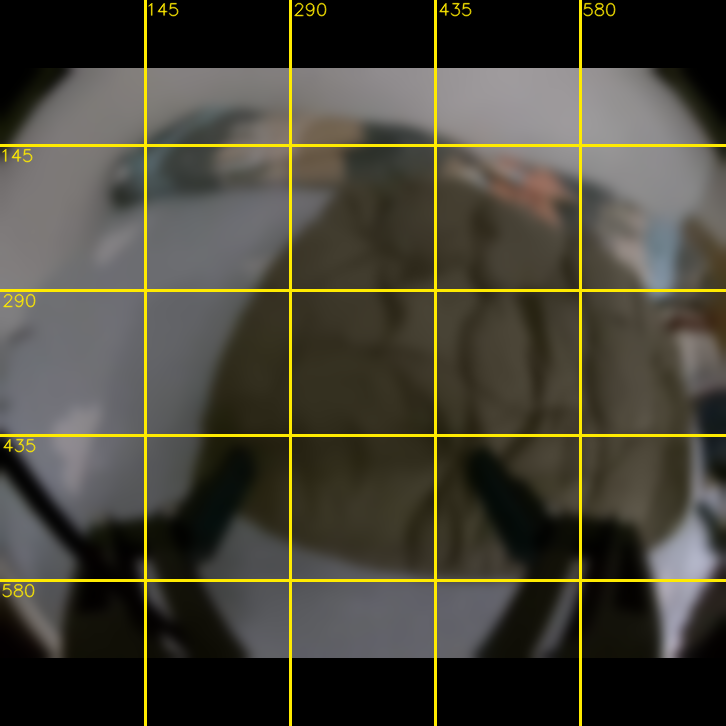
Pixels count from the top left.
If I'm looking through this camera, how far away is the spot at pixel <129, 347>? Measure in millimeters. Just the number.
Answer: 221
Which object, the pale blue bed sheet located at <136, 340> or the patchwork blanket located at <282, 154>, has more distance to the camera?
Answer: patchwork blanket
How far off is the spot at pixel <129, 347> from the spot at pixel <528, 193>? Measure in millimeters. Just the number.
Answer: 704
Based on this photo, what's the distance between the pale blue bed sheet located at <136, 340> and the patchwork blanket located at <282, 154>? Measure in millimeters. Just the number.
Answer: 424
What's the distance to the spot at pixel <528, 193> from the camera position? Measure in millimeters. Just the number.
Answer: 409
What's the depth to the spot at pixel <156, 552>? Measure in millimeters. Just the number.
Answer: 44
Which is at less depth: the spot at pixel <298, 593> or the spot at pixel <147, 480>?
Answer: spot at pixel <298, 593>
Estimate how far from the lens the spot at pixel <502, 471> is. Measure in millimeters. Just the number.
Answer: 87
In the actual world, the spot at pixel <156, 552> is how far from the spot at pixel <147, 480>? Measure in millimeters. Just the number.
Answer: 172
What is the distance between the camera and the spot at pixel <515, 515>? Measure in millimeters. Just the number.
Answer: 68
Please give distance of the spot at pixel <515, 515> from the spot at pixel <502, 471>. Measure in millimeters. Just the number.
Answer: 21
